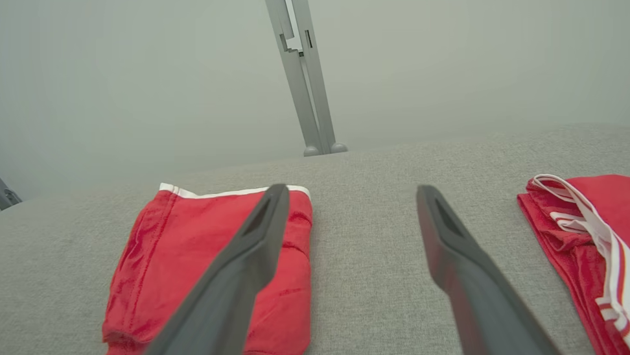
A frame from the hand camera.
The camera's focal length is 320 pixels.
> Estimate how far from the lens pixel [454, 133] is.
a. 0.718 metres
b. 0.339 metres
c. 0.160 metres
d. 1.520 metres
a
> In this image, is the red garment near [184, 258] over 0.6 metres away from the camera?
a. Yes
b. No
b
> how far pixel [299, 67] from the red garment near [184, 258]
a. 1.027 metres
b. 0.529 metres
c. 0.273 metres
b
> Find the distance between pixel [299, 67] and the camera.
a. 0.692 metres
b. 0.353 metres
a
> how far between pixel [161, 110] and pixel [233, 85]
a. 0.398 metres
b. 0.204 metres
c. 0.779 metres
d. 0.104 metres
b
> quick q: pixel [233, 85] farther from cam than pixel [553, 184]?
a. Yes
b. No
a
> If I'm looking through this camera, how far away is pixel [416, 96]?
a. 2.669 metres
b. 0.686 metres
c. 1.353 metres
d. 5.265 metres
b
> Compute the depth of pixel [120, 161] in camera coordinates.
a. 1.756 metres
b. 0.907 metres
b
